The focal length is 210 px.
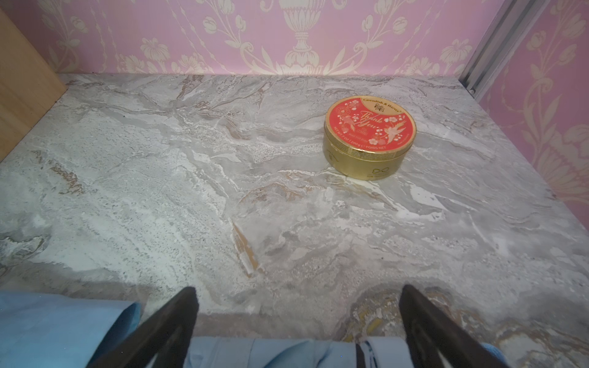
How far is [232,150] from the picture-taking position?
26.2cm

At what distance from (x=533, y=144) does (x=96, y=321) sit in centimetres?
52.1

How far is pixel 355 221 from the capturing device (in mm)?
200

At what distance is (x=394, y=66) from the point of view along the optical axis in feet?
1.293

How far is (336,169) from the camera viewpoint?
0.778 ft

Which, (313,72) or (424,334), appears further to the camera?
(313,72)

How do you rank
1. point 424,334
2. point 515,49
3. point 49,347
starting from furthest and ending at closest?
point 515,49
point 49,347
point 424,334

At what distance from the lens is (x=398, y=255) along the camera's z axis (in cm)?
18.0

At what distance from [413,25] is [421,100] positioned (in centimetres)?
12.8

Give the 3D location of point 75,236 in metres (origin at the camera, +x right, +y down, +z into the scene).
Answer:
(-0.206, 0.049, 0.194)

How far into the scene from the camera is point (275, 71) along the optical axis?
16.05 inches

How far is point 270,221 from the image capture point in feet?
0.660

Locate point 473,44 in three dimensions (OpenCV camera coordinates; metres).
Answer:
(0.315, -0.223, 0.362)

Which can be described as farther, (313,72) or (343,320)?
(313,72)

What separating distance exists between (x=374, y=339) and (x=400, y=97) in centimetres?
31.9

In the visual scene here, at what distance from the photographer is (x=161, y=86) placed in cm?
35.6

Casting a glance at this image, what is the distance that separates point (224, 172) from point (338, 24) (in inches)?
11.95
